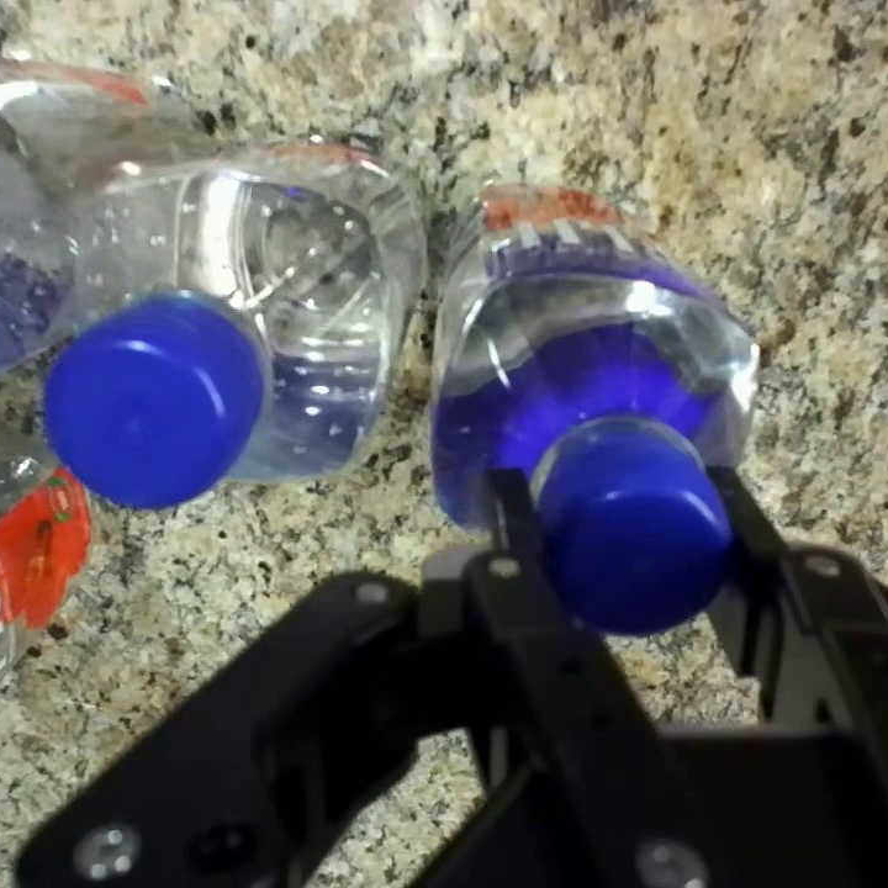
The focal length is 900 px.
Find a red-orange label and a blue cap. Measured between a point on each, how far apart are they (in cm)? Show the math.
Red-orange label: pixel (33, 546), depth ≈ 28.7 cm
Blue cap: pixel (154, 380), depth ≈ 13.0 cm
Difference across the image ≈ 9.9 cm
Depth difference = 28.7 - 13.0 = 15.7 cm
Distance = √(difference across the image² + depth difference²) = √(9.9² + 15.7²) = 18.6 cm
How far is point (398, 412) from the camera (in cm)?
32.4
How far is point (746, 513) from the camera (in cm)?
14.6
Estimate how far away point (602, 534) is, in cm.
13.4
